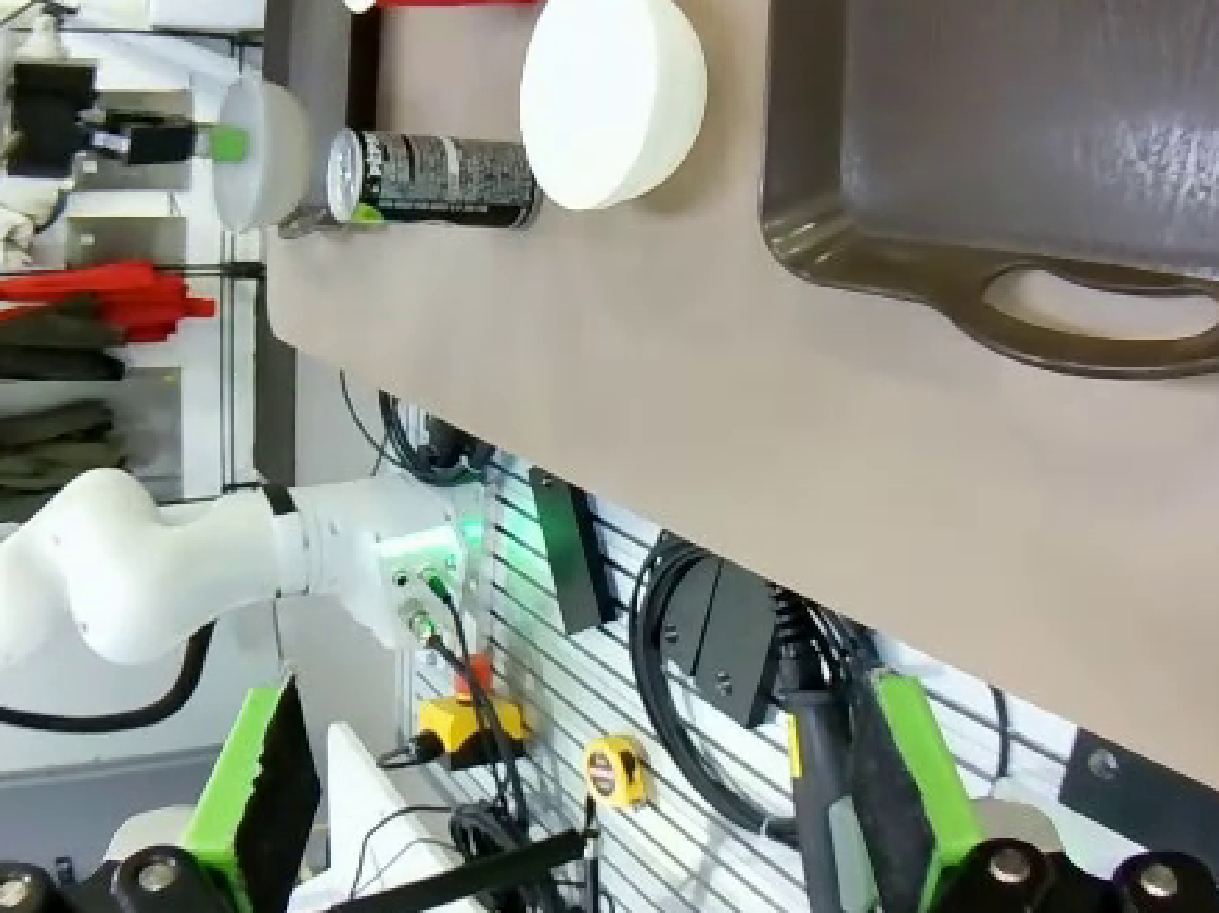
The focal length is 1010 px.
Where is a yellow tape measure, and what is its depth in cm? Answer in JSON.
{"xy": [619, 780], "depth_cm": 77.6}
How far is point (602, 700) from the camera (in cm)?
82.2
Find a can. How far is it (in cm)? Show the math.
Location: (382, 176)
Edge pixels: (432, 220), (433, 136)
Span in pixels = √((433 − 432)² + (220 − 136)²) = 84 px
Physical span ≈ 4.6 cm
Distance from the camera = focal length × physical span / span in pixels = 1010 × 4.6 / 84 = 55.3 cm
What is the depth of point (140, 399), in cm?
395.5
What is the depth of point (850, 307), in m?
0.384
